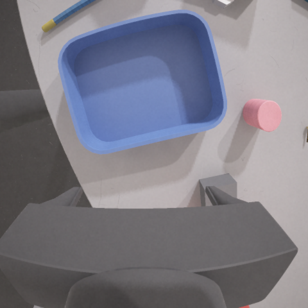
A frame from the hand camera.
- What's the left-right separation from the fingertips to the cylinder at column 262, row 114?
A. 10.1 centimetres to the right
B. 10.1 centimetres to the left
- A
- Is the block positioned to the left or right of the gripper in this frame?
A. left
B. right
- B
- The tray at column 143, row 81: lateral and vertical shift needed to align the TCP?
A. 0.0 centimetres to the left, 7.4 centimetres up
B. 0.0 centimetres to the left, 7.4 centimetres down
- A
